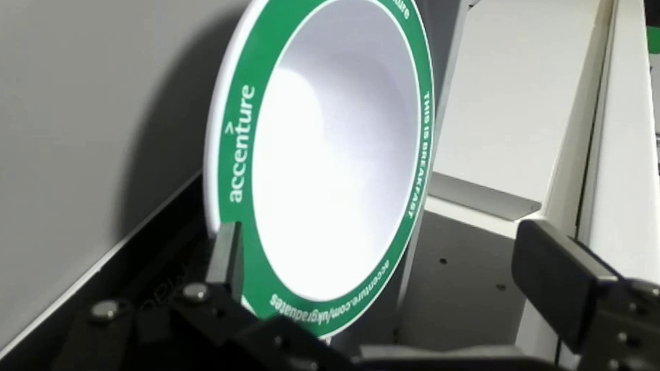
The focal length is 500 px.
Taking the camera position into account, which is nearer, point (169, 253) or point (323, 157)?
point (169, 253)

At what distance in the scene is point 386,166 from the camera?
0.264 meters

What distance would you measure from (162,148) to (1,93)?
66mm

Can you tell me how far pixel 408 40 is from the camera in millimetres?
235

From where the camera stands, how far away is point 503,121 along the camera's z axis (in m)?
0.443

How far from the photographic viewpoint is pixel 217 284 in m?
0.115

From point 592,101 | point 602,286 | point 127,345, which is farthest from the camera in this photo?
point 592,101

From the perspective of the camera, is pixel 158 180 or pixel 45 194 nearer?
pixel 45 194

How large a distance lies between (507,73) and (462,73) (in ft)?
0.168

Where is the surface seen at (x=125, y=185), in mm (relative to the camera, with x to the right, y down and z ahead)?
(-71, 0, 168)

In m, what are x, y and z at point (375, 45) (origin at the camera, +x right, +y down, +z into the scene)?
(0.020, -0.064, 0.228)

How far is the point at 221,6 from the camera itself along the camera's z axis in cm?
18.7

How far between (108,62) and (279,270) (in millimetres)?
98

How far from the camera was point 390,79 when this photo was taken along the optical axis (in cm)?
24.6

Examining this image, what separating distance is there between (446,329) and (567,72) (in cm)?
33.9

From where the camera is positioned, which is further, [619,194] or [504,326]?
[504,326]

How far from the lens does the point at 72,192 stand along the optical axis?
0.148m

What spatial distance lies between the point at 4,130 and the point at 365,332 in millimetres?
316

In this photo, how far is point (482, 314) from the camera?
1.216 ft

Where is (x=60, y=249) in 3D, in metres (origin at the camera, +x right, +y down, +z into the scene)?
(-0.085, 0.020, 0.149)

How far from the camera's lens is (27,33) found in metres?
0.119

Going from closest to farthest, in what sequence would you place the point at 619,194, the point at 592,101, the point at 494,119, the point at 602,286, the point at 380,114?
1. the point at 602,286
2. the point at 380,114
3. the point at 619,194
4. the point at 494,119
5. the point at 592,101

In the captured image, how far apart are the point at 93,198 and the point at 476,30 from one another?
62.1cm
